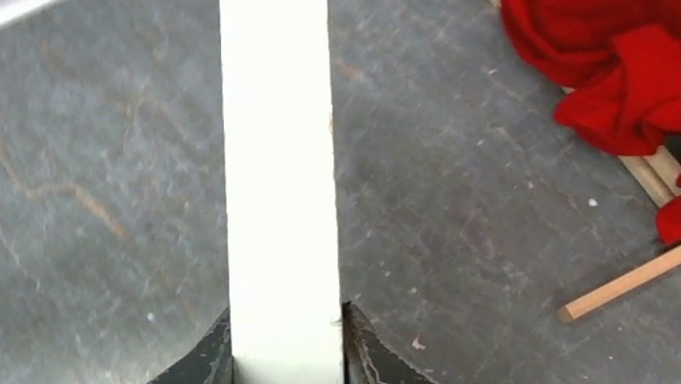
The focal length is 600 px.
When the surface at (140, 30) and the surface at (261, 339) are compared by distance to the camera, the closer is the surface at (261, 339).
When the surface at (240, 146) and the surface at (641, 284) are compared by distance to the camera, the closer is the surface at (240, 146).
When the surface at (435, 44) and the surface at (317, 132) are compared by distance to the camera, the closer is the surface at (317, 132).
From the look of it, the surface at (3, 76) is 598 millimeters from the camera.
The distance of the surface at (240, 146) from the surface at (317, 132) is about 15 millimeters.
